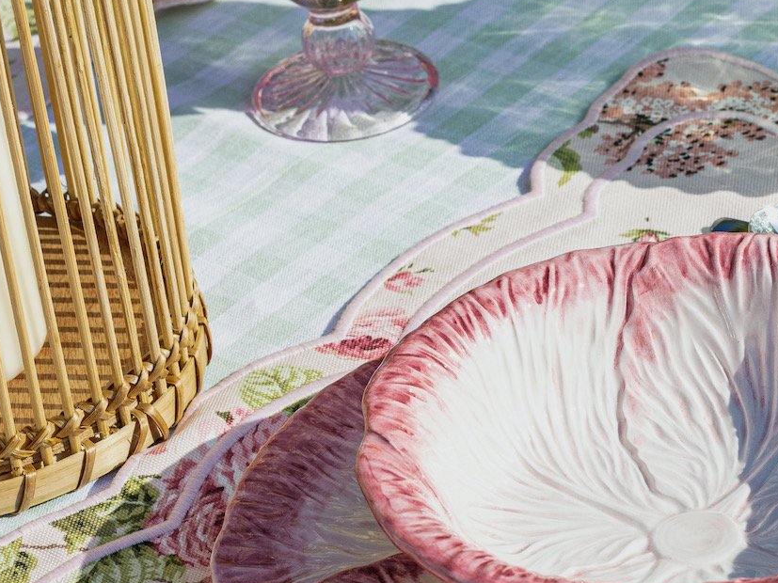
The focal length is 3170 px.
<question>Which lies at the greater depth: the fluted glass vase foot or the pink-rimmed cabbage bowl at (x=688, y=442)?</question>
<answer>fluted glass vase foot</answer>
<question>So how far is the fluted glass vase foot at (x=341, y=79) from the pink-rimmed cabbage bowl at (x=688, y=442) in mm?</question>
<answer>266</answer>
